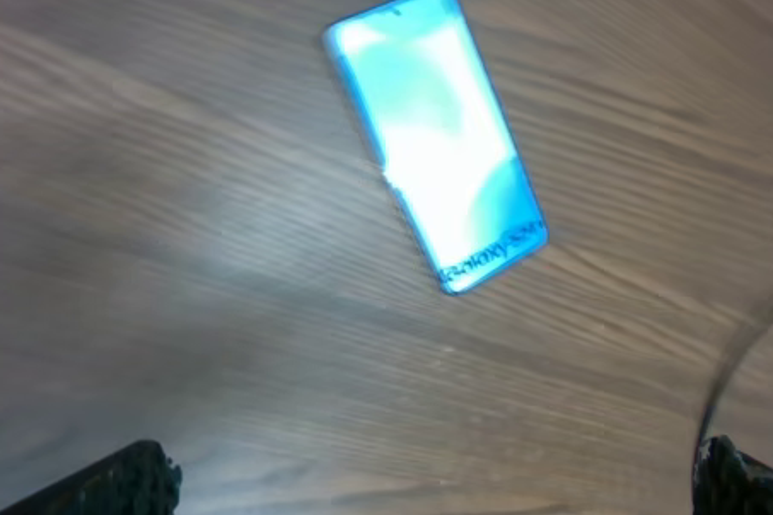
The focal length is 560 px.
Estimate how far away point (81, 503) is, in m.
0.072
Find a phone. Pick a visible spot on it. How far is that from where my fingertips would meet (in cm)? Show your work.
Where the fingertips would meet: at (436, 473), depth ≈ 9.5 cm
Phone: at (403, 53), depth ≈ 29.3 cm
Forward = object depth - fingertip depth = 29.3 - 9.5 = 19.8 cm
Right of the fingertips ≈ -1.9 cm
Down from the fingertips ≈ -15.2 cm
Total distance = √(forward² + right² + down²) = √(19.8² + (-1.9)² + (-15.2)²) = 25.0 cm
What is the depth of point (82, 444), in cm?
25.6
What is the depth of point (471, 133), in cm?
31.2
